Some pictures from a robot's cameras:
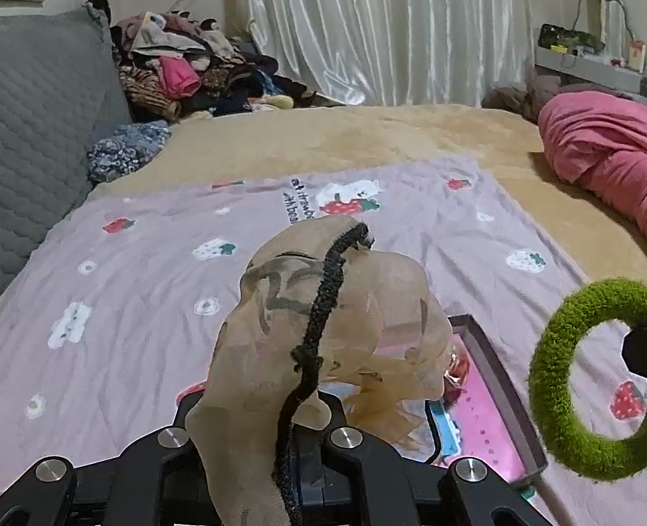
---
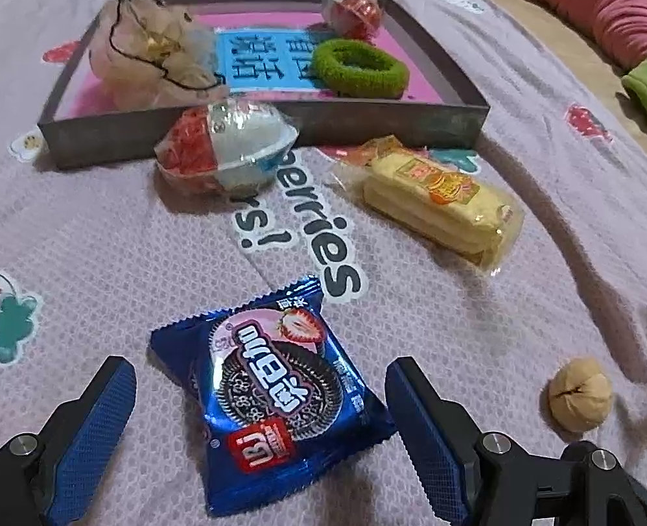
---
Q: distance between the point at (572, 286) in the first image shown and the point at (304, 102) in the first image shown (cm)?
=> 184.5
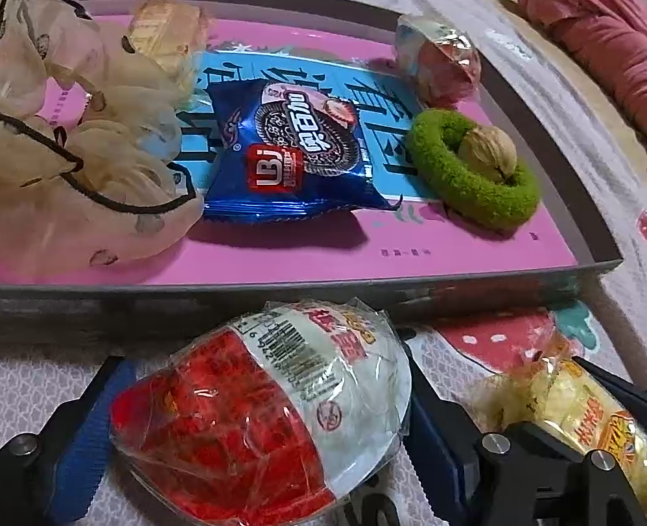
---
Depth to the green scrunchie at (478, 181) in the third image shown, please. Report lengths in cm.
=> 17.8
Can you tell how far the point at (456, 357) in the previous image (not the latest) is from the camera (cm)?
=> 16.5
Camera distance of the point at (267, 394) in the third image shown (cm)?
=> 7.5
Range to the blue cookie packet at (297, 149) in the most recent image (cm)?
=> 14.0
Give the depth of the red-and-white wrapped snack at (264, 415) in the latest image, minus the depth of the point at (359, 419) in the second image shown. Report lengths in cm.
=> -5.4
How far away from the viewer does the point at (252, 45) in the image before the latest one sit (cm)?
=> 31.5
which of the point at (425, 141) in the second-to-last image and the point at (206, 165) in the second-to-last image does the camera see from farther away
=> point at (425, 141) in the second-to-last image
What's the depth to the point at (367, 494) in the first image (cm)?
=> 6.5
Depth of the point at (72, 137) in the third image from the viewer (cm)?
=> 10.2
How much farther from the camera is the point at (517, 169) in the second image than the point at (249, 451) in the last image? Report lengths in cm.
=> 17.8
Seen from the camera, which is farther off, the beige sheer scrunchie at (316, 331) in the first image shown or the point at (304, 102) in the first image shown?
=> point at (304, 102) in the first image shown
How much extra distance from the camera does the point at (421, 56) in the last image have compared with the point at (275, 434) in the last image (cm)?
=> 14.5
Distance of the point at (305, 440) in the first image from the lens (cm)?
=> 8.0
